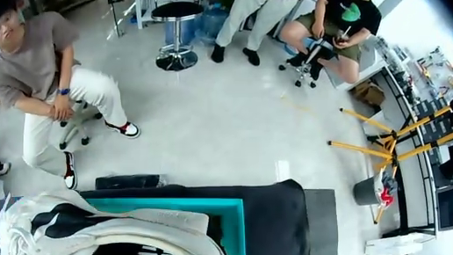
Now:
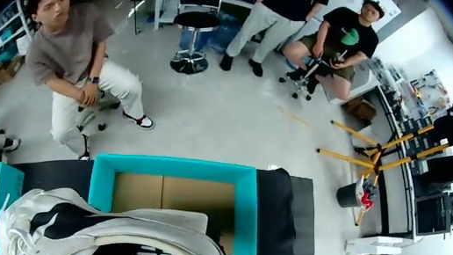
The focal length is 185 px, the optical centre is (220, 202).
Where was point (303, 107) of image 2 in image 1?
[308, 96]
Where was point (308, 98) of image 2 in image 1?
[312, 85]
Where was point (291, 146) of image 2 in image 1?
[299, 140]
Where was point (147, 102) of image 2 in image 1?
[133, 107]
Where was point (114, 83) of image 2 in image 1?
[85, 91]
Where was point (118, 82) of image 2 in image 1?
[90, 88]
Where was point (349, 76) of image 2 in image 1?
[356, 56]
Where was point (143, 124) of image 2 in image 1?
[128, 132]
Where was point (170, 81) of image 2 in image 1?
[158, 81]
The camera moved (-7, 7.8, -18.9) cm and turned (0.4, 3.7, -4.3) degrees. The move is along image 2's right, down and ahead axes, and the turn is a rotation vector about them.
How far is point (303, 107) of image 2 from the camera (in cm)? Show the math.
In image 1: (308, 96)
Lens distortion: too large to triangulate
Depth by eye ≈ 172.3 cm
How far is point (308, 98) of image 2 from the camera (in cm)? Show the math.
In image 1: (312, 85)
Lens distortion: too large to triangulate
Depth by eye ≈ 173.8 cm
